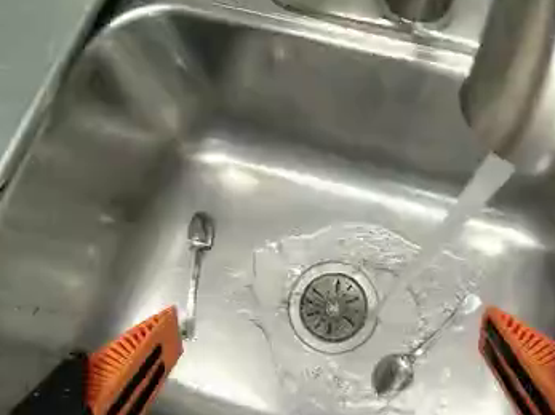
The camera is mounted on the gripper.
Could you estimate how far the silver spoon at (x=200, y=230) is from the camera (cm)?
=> 48.9 centimeters
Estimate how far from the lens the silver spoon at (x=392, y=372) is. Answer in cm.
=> 46.3 centimeters
